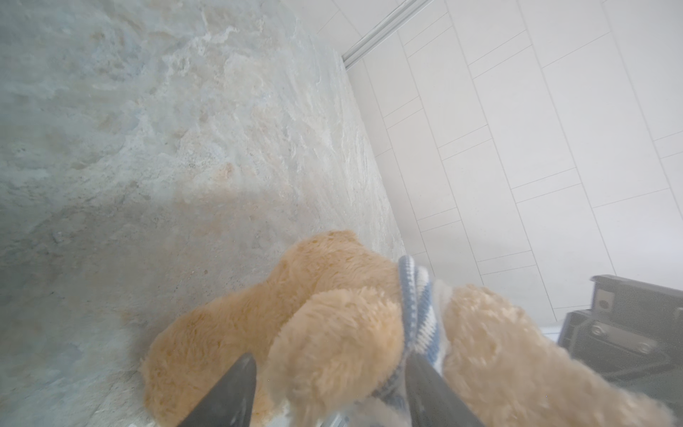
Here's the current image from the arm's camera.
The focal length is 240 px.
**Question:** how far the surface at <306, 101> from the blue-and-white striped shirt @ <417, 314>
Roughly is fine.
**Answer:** It's about 482 millimeters.

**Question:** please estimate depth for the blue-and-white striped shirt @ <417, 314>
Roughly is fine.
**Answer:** The depth is 115 millimeters.

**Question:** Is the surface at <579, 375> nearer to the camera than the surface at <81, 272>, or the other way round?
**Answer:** The surface at <579, 375>, it seems.

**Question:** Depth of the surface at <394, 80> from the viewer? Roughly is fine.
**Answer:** Maybe 750 millimeters.

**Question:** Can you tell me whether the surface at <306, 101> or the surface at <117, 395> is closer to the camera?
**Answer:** The surface at <117, 395>, by the look of it.

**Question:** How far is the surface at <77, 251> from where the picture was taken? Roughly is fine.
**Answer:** That's 169 millimeters.

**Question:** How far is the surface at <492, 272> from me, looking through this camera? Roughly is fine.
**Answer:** About 690 millimeters.

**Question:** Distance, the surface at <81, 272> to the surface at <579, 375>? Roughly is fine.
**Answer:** That's roughly 290 millimeters.

